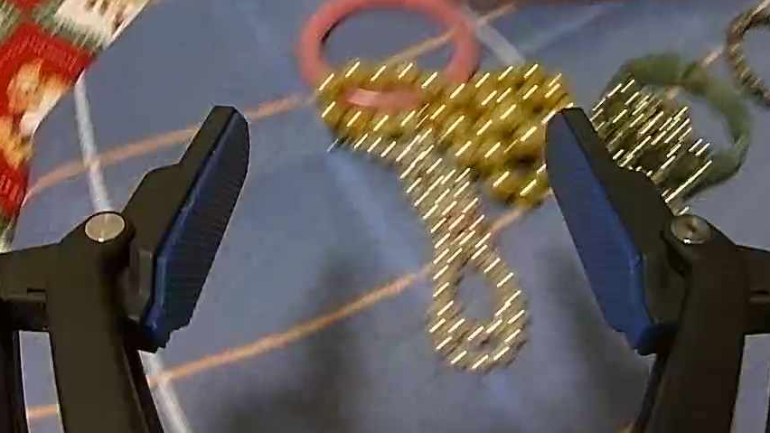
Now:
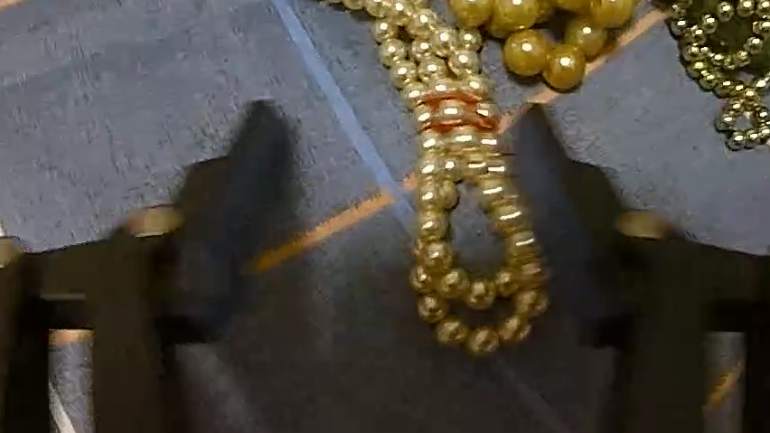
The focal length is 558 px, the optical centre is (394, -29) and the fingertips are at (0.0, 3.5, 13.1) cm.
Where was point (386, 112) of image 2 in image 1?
[409, 225]
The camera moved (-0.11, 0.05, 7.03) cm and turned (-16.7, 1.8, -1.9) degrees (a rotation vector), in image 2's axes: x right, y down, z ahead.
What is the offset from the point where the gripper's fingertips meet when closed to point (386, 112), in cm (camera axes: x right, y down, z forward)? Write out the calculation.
Match in image 1: (409, 225)
Lens distortion: too large to triangulate
Depth by eye ≈ 12.7 cm
Right of the camera = (x − centre x) × depth ÷ focal length = (386 − 394) × 12.7 ÷ 558 = -0.2 cm
Down from the camera = (y − centre y) × depth ÷ focal length = (112 − (-29)) × 12.7 ÷ 558 = 3.2 cm
Offset = (right, down, depth) − fingertips = (-0.2, 3.2, 12.7) − (0.0, 3.5, 13.1) = (-0.2, -0.3, -0.4) cm
Between the fingers? yes
